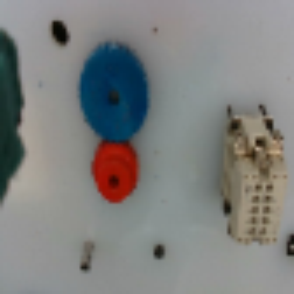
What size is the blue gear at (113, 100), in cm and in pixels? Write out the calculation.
Actual size ≈ 10.4 cm
Edges: (113, 43), (113, 138)
Apparent size = 138 - 43 = 95 px
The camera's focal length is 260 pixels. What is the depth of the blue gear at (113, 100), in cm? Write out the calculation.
Distance = focal length × actual size / apparent size = 260 × 10.4 / 95 = 28.5 cm
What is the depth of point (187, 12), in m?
0.27
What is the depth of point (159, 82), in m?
0.29
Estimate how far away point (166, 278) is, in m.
0.39
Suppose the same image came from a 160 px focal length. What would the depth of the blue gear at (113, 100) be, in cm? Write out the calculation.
Distance = focal length × actual size / apparent size = 160 × 10.4 / 95 = 17.5 cm
